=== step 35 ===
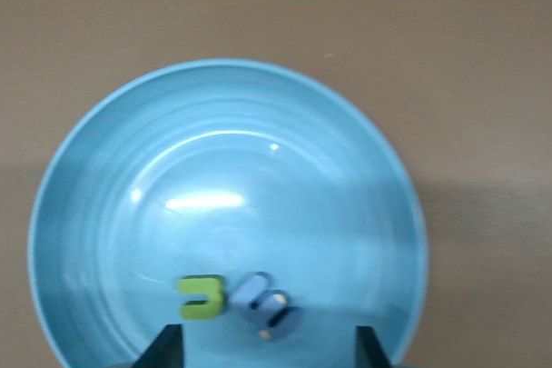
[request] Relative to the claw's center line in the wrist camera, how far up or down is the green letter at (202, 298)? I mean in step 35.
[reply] 1.5 cm up
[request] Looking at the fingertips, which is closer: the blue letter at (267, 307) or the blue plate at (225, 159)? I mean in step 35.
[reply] the blue letter
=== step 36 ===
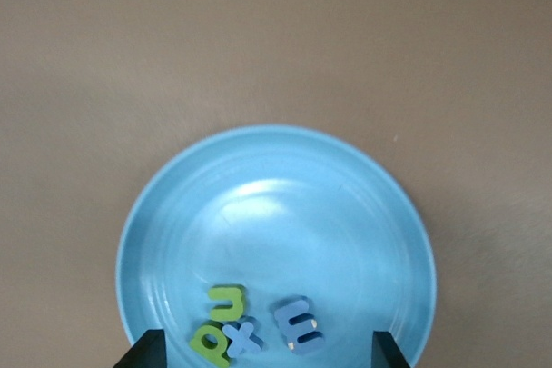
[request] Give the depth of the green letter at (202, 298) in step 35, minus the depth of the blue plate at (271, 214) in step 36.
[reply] -3.5 cm
